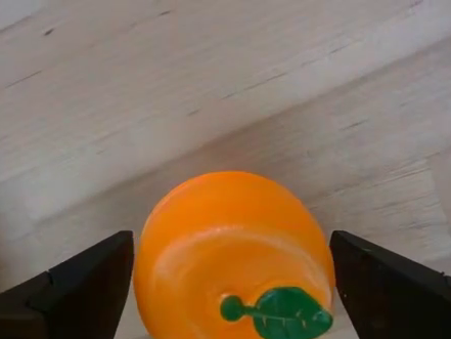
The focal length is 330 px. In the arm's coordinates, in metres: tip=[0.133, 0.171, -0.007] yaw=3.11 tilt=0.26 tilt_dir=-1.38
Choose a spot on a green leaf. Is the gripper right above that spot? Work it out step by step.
Green leaf: pixel (284, 316)
Where the gripper would land: (227, 245)
Offset right in the picture ≈ 0.011 m
Offset up in the picture ≈ -0.006 m
Picture right, in the arm's axes = (cos(yaw), sin(yaw)) = (cos(3.11), sin(3.11)) = (-1.000, 0.032)
Picture up, in the arm's axes = (-sin(yaw), cos(yaw)) = (-0.032, -1.000)
Move = offset right × picture right + offset up × picture up = 0.011 × (-1.000, 0.032) + (-0.006) × (-0.032, -1.000) = (-0.011, 0.006) m
New position = tip + move = (0.133, 0.171) + (-0.011, 0.006) = (0.122, 0.177) m
Distance to move = √((-0.011)² + 0.006²) = 0.013 m
Lined up (within 0.02 m)? 0.013 < 0.02, so yes
